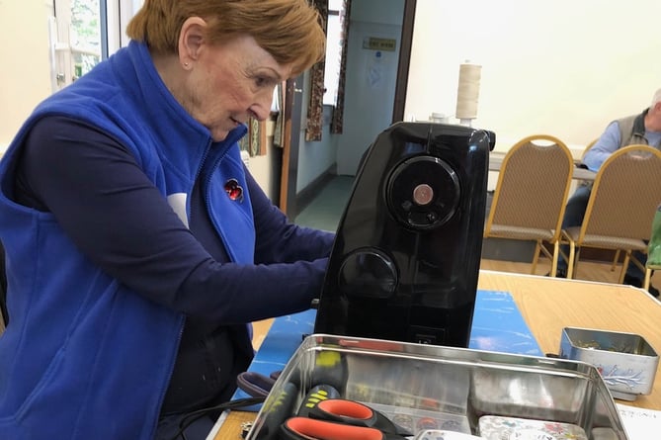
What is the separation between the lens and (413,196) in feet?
1.95

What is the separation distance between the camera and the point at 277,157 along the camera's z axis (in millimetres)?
3744

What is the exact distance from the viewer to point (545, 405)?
50 cm

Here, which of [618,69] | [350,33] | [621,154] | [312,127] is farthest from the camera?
[350,33]

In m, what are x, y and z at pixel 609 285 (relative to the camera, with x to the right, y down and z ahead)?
(0.58, 0.13, 1.11)

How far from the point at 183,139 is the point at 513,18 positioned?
343cm

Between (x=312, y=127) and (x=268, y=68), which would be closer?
(x=268, y=68)

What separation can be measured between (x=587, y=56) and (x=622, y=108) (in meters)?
0.43

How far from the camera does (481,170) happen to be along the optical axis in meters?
0.60

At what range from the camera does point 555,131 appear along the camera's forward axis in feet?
12.2

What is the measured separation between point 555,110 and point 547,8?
67 centimetres

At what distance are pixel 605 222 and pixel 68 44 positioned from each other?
2.41 metres

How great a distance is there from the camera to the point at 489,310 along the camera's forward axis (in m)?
0.93

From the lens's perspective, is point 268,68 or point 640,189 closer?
point 268,68

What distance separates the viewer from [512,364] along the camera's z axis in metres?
0.49

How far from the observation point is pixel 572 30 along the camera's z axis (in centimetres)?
360

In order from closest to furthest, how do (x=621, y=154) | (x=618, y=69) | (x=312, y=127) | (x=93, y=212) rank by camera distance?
1. (x=93, y=212)
2. (x=621, y=154)
3. (x=618, y=69)
4. (x=312, y=127)

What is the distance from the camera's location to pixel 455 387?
513 mm

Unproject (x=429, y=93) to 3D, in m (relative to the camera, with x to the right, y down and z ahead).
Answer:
(0.69, -0.88, 3.77)

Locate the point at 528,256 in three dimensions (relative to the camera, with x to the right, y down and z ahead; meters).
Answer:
(1.33, 0.25, 3.62)

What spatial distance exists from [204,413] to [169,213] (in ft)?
0.81

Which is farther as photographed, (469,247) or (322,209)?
(322,209)

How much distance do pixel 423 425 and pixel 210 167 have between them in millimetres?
472
